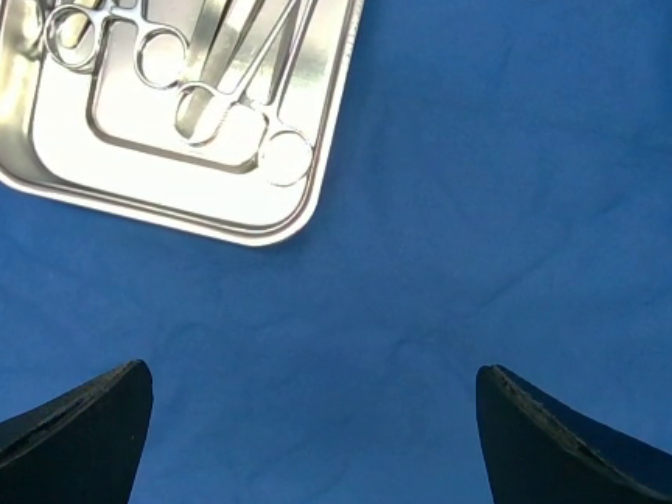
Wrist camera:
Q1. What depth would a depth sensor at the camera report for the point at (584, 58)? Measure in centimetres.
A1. about 32.6 cm

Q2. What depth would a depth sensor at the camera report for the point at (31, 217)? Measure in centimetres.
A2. about 31.9 cm

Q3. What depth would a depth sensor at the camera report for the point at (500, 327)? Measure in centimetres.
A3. about 33.0 cm

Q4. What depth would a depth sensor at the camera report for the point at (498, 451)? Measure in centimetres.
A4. about 12.7 cm

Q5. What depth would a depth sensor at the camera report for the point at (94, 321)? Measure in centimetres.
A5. about 32.2 cm

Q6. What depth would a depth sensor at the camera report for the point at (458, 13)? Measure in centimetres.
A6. about 32.3 cm

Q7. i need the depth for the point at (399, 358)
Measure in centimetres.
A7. about 32.9 cm

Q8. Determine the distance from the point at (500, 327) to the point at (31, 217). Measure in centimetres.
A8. about 25.4 cm

